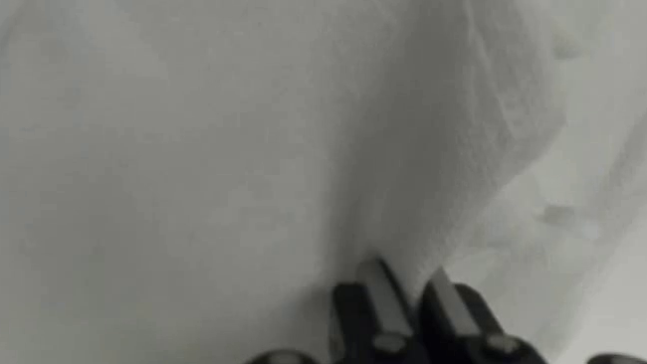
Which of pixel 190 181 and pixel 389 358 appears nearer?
pixel 389 358

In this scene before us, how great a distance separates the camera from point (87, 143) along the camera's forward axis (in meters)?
0.16

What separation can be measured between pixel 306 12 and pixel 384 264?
0.187 ft

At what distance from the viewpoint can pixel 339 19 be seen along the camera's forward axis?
0.504 feet

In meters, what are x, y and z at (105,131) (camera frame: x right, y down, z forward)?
(-0.048, -0.011, 0.160)

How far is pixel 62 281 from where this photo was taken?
171 millimetres

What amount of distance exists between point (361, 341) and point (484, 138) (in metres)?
0.05

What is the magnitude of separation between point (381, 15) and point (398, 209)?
0.04 m

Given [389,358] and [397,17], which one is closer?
[389,358]

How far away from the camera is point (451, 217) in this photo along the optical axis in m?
0.16

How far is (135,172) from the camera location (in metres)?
0.16

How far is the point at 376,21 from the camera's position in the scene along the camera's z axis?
15.4 centimetres

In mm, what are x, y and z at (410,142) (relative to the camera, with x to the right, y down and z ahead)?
(18, -8, 156)

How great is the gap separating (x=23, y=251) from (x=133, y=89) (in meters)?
0.05

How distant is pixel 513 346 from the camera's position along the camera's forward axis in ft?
0.43

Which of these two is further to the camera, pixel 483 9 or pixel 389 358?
pixel 483 9

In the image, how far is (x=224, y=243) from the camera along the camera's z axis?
0.16m

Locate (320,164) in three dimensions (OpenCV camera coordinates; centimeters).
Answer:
(-0.1, -0.4, 15.9)

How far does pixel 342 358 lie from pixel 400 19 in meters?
0.07

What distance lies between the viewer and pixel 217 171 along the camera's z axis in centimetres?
16.1
